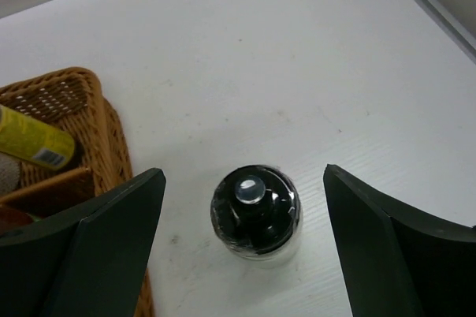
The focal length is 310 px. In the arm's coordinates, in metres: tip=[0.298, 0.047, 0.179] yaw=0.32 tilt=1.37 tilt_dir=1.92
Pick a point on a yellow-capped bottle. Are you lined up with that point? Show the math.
Yellow-capped bottle: pixel (30, 140)
Going straight down, the gripper lands at: (252, 192)
Offset right in the image: about -0.207 m
Offset up in the image: about 0.073 m
Image right, in the arm's axes = (cos(yaw), sin(yaw)) = (cos(0.32), sin(0.32)) = (0.949, 0.315)
Image up, in the arm's axes = (-sin(yaw), cos(yaw)) = (-0.315, 0.949)
Move = offset right * image right + offset up * image up = -0.207 * (0.949, 0.315) + 0.073 * (-0.315, 0.949) = (-0.219, 0.004) m
Target = tip + move = (0.298, 0.047) + (-0.219, 0.004) = (0.079, 0.051) m
Length of the move = sqrt((-0.219)^2 + 0.004^2) = 0.219 m
Lined up (within 0.02 m)? 0.219 >= 0.02, so no
